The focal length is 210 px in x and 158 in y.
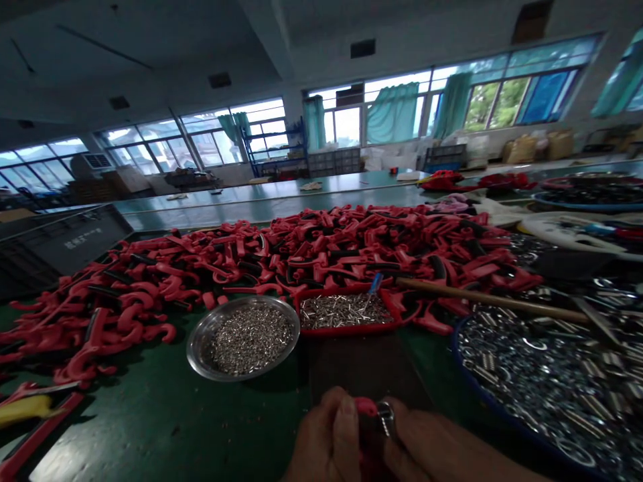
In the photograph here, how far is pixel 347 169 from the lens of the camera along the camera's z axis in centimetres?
520.7

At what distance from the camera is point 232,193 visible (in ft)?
20.14

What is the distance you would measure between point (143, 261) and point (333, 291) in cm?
48.4

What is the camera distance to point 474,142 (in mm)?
5023

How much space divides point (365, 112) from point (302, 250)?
625.9 cm

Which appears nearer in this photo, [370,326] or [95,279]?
[370,326]

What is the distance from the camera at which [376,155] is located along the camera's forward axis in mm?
5357

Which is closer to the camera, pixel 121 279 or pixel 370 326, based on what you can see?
pixel 370 326

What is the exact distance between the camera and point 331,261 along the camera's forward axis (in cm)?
50.6

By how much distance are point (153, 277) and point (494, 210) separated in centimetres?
109.1

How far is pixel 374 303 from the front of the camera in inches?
16.71

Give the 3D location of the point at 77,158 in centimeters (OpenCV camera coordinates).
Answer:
(-675.8, -304.4, 489.2)

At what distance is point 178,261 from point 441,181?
140.5cm

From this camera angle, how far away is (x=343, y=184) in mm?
6107

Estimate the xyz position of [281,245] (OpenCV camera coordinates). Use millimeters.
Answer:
(-124, 18, 616)

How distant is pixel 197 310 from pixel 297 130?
560.1 cm

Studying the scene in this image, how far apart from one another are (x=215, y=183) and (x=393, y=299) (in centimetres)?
731.1

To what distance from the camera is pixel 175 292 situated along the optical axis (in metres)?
0.44

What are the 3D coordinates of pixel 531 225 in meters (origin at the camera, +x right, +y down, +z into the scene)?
(0.571, -0.057, 0.667)

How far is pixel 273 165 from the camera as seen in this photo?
553.7 cm
